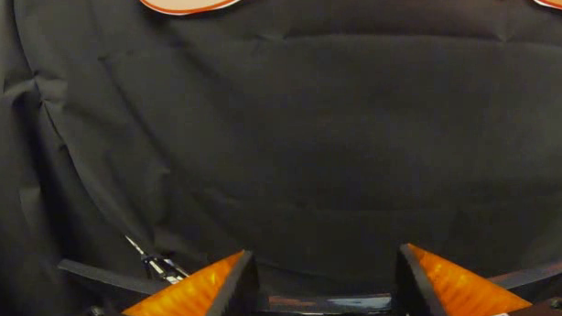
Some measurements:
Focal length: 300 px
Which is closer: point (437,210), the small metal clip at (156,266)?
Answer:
point (437,210)
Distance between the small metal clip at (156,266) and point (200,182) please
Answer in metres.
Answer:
0.385 m
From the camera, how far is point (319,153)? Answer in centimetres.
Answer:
48.2 cm
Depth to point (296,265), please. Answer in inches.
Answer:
28.0 in
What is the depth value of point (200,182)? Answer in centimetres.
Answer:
60.3 cm
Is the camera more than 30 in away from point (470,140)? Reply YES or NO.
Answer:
NO
